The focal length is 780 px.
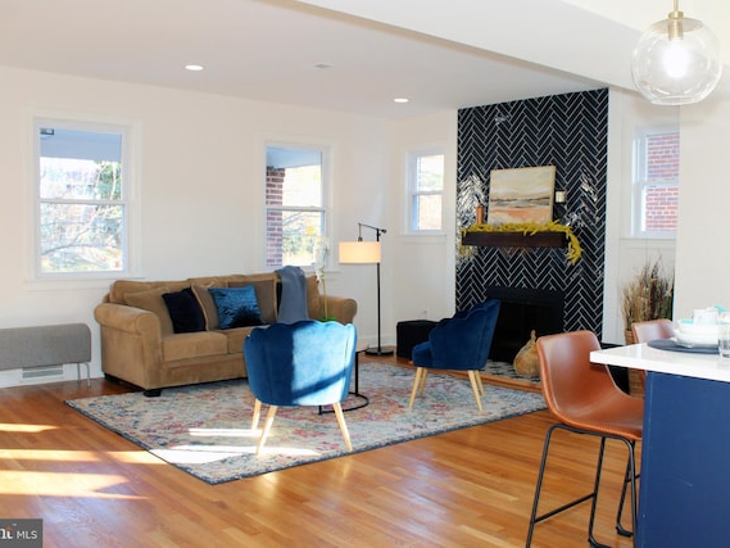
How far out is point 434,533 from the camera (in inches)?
138

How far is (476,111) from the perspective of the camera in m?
8.34

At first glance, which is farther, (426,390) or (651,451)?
(426,390)

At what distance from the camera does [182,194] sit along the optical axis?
24.9 ft

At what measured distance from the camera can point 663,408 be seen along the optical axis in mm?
2686

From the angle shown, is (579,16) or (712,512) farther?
(579,16)

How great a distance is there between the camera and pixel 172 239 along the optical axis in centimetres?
753

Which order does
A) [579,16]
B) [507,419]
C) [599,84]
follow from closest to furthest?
[579,16] < [507,419] < [599,84]

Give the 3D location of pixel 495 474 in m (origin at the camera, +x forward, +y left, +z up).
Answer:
(4.38, -0.73, -1.12)

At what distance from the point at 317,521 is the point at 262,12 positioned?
10.1 feet

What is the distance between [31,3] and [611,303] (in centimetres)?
530

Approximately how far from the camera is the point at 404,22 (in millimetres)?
3694

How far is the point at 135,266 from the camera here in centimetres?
731

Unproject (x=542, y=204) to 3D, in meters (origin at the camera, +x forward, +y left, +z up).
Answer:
(7.70, -1.74, 0.68)

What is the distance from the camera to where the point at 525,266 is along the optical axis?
793 centimetres

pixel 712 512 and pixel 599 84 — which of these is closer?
pixel 712 512

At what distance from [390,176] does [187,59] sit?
11.7 ft

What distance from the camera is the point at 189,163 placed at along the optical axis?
25.0 ft

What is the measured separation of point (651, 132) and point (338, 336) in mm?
3951

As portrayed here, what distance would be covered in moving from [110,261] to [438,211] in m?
3.67

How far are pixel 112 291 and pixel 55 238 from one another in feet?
2.29

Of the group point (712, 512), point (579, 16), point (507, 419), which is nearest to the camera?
point (712, 512)

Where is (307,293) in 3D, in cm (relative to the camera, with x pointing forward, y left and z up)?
(788, 58, -19)
